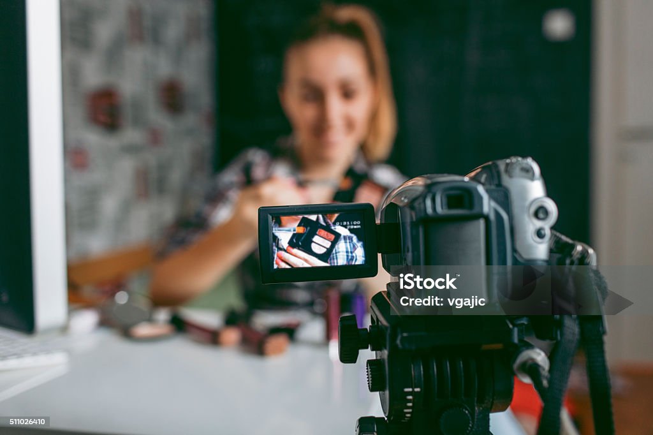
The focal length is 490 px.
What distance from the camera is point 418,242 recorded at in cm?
40

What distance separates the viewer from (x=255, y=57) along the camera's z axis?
2.57 m

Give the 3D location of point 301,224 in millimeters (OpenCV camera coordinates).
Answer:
(-23, 7, 442)

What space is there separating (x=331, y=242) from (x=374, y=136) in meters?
1.28

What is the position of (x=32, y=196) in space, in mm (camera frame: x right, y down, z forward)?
(-312, -22, 523)

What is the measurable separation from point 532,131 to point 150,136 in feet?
5.64

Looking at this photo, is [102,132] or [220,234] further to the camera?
[102,132]

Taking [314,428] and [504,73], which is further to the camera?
[504,73]

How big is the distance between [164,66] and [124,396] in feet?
5.84

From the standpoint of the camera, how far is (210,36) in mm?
2596

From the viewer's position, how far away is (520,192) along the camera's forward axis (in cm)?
43

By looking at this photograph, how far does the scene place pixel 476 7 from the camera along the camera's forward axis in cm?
231

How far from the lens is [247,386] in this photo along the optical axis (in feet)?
2.37

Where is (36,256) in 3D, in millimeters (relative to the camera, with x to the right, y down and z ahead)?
(-313, 42, 531)

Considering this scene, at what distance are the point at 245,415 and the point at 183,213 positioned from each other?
5.90 feet

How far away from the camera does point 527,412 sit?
0.98 metres

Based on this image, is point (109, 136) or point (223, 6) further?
point (223, 6)

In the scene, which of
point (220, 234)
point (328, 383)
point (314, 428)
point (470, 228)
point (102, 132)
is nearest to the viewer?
point (470, 228)

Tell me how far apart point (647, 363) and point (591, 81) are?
129 centimetres

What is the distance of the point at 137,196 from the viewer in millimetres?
1993

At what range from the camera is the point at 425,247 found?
15.7 inches

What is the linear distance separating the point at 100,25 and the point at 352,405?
1615 millimetres

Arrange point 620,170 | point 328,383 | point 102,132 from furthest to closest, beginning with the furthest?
point 620,170 → point 102,132 → point 328,383
